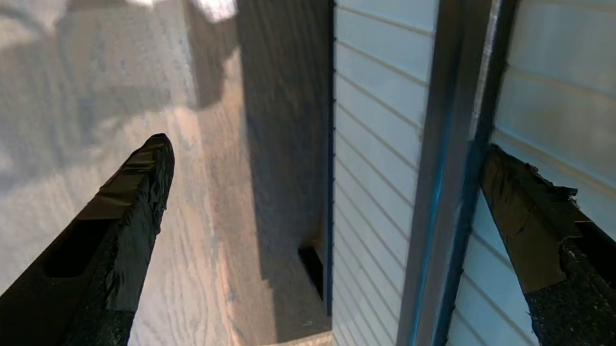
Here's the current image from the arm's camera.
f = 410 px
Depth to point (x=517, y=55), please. About 132 mm.
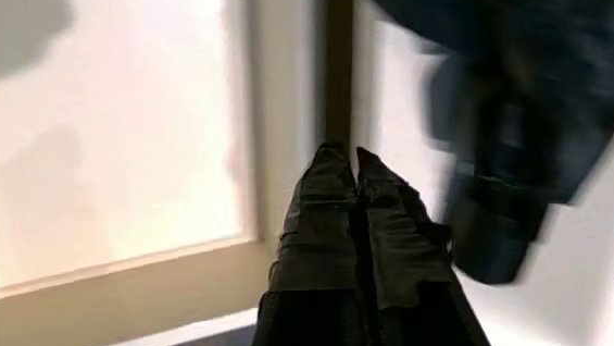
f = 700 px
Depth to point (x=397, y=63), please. About 292 mm.
